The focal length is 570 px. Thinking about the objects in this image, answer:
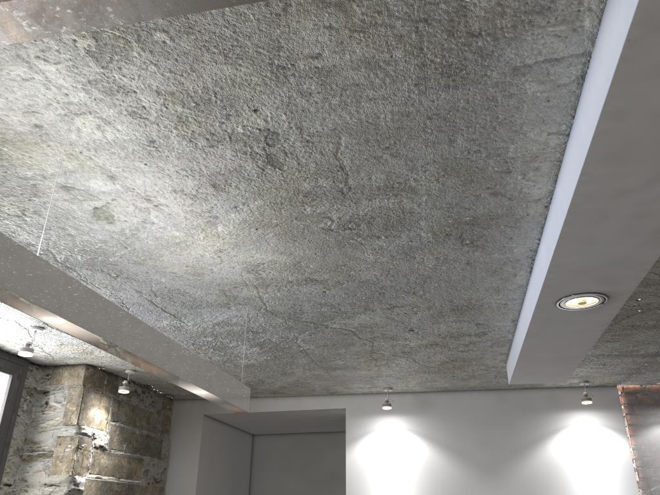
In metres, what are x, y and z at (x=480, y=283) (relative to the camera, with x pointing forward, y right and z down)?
(2.59, 0.68, 0.16)

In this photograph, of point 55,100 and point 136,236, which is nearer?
point 55,100

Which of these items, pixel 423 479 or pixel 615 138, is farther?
pixel 423 479

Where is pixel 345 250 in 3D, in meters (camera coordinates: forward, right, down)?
(2.29, 0.06, 0.01)

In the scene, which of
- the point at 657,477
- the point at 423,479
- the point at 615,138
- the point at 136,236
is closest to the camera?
the point at 615,138

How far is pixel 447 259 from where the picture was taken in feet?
7.74

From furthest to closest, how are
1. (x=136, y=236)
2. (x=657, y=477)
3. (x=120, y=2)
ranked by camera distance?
(x=657, y=477) > (x=136, y=236) > (x=120, y=2)

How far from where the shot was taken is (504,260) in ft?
7.74

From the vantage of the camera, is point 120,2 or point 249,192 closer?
point 120,2

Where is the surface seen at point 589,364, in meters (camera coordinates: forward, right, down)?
(3.90, 1.77, 0.80)

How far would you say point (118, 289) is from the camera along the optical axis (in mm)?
2702

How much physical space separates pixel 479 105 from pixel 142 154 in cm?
97

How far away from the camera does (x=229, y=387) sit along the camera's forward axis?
8.13ft

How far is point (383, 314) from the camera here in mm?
2994

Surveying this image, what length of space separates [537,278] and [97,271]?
188 cm

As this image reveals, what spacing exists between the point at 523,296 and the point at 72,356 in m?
2.93

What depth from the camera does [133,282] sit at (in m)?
2.63

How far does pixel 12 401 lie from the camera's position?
148 inches

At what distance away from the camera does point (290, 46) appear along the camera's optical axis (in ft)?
4.28

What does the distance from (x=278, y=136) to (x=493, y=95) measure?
1.93 feet

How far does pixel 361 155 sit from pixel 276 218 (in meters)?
0.49

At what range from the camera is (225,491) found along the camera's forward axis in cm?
545

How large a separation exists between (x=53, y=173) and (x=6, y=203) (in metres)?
0.31
